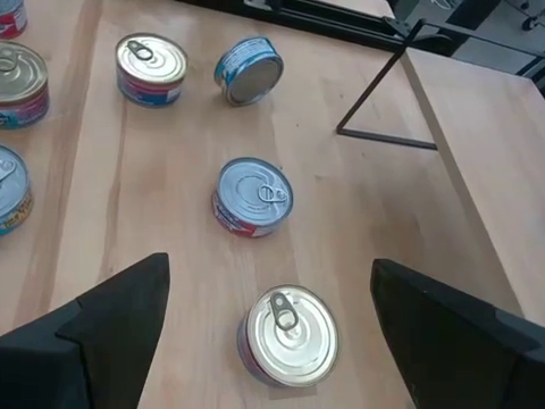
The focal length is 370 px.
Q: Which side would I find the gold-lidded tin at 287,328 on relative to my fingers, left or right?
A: right
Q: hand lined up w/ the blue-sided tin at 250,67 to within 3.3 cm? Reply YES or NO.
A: NO
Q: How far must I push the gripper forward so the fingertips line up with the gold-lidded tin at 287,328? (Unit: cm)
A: approximately 16.1 cm
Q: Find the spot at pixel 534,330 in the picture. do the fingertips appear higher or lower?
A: higher
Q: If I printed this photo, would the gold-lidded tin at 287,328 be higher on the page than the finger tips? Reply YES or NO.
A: NO
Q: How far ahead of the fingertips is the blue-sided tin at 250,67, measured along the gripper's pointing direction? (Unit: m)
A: approximately 0.361 m
